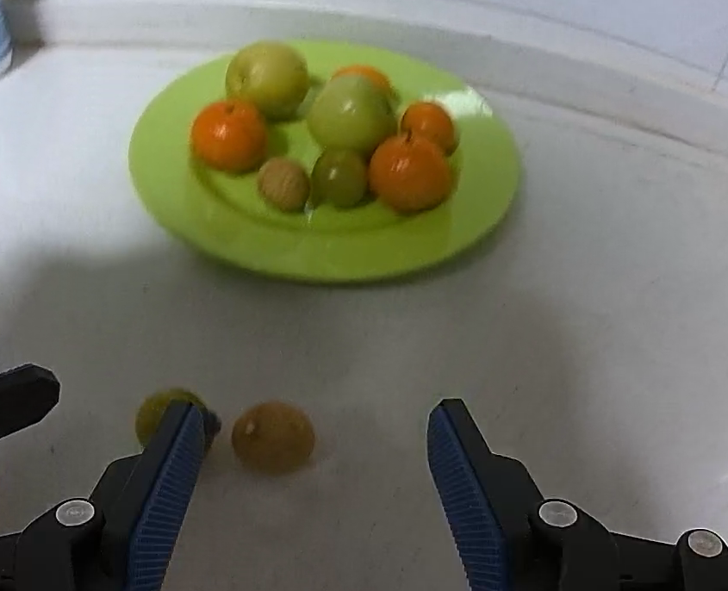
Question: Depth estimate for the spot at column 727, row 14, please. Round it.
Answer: 29 centimetres

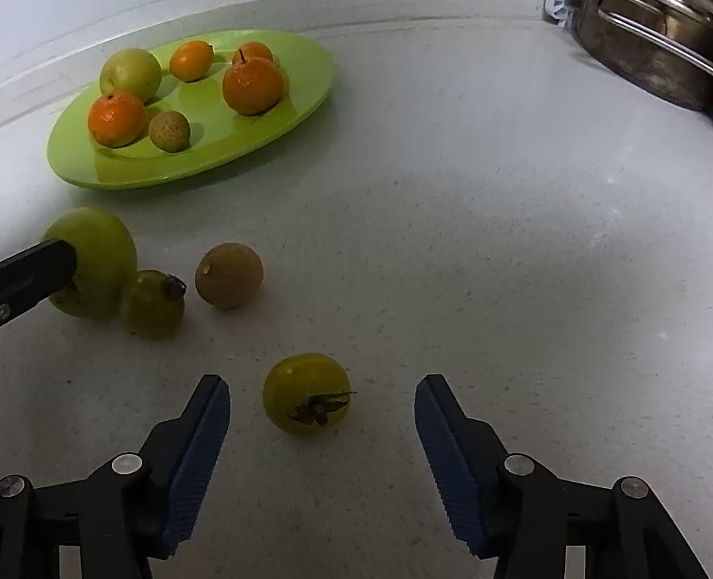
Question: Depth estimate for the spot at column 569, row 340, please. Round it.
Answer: 17 centimetres

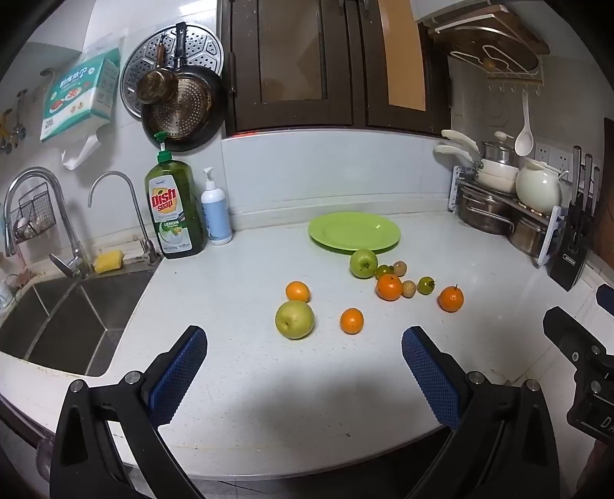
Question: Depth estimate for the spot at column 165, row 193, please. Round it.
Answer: 43 centimetres

